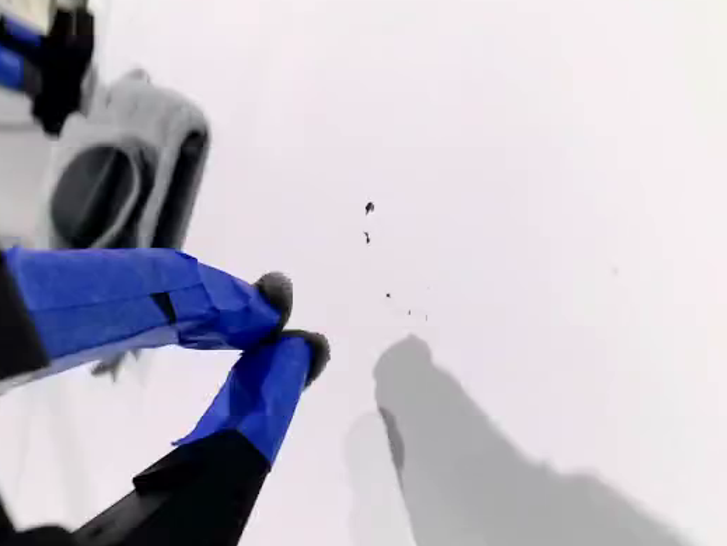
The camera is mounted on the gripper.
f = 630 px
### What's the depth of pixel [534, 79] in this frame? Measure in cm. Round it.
14cm.

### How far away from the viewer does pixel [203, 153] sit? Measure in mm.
279mm.

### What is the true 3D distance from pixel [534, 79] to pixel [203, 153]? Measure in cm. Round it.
18cm.

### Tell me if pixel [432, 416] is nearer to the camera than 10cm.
No.

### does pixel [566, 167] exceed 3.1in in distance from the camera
Yes.

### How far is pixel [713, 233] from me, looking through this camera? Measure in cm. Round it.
10cm.

